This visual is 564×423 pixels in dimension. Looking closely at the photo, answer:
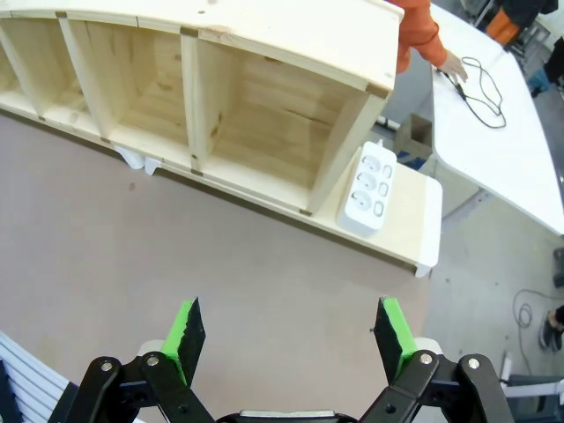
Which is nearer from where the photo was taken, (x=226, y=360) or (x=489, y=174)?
(x=226, y=360)

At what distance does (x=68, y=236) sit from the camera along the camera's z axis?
478mm

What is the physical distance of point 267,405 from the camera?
433mm

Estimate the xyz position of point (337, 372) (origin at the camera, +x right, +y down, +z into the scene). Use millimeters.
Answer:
(88, 249, 474)

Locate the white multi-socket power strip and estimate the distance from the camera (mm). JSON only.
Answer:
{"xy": [371, 188], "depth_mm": 529}

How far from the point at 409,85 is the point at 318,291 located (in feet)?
7.05

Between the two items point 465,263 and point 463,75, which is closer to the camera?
point 463,75

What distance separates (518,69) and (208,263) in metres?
1.78

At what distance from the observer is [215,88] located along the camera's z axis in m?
0.40

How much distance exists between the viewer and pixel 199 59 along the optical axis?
1.018ft

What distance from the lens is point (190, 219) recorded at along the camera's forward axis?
0.54m

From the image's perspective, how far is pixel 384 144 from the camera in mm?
1914

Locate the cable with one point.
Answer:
[480,92]

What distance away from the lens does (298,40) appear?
271 millimetres

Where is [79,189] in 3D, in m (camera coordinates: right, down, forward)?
(-0.381, -0.054, 0.516)

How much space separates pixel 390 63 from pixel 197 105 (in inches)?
9.18

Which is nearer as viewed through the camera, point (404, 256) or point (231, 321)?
point (231, 321)

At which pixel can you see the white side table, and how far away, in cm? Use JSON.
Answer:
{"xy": [502, 167], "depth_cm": 80.1}

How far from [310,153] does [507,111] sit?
962 millimetres

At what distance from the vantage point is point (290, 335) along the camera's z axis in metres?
0.49

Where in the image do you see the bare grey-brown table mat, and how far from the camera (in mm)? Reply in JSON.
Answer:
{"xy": [220, 261], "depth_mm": 518}
